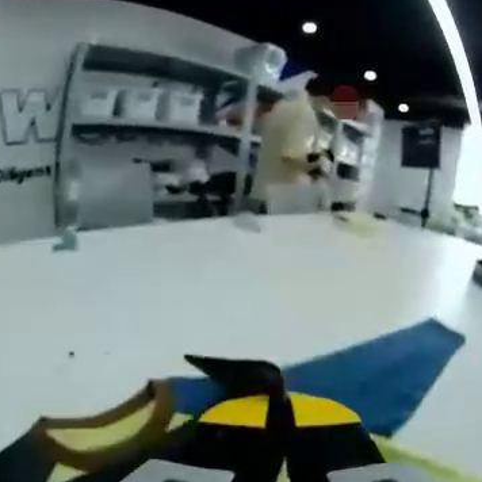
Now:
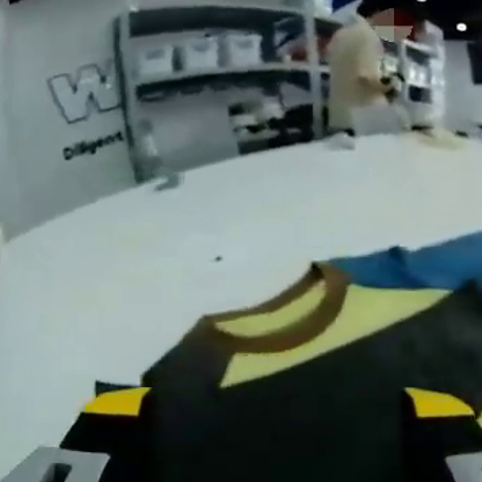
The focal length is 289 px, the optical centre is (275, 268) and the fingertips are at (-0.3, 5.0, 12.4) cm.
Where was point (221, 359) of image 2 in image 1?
[45, 466]
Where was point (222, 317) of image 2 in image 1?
[56, 423]
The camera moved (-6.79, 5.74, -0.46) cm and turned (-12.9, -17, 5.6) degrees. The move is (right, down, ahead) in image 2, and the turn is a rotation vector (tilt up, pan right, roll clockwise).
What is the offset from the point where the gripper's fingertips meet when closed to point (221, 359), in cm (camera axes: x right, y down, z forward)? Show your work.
In image 1: (45, 466)
Lens distortion: too large to triangulate
Depth ~ 19.6 cm
Right of the camera ~ -3.8 cm
Down from the camera ~ 6.5 cm
From the fingertips = (right, down, depth) - fingertips = (-3.8, 6.5, 19.6) - (-0.3, 5.0, 12.4) = (-3.5, 1.5, 7.2) cm
Would closing now pinch that exact spot? no
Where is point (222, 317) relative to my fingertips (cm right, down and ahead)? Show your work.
In image 1: (56, 423)
Lens distortion: too large to triangulate
Depth ~ 23.5 cm
Right of the camera = (x - centre x) * depth / focal length = (222 - 275) * 23.5 / 289 = -4.3 cm
Down from the camera = (y - centre y) * depth / focal length = (317 - 268) * 23.5 / 289 = 4.0 cm
From the fingertips = (right, down, depth) - fingertips = (-4.3, 4.0, 23.5) - (-0.3, 5.0, 12.4) = (-4.0, -1.0, 11.1) cm
Would closing now pinch that exact spot? no
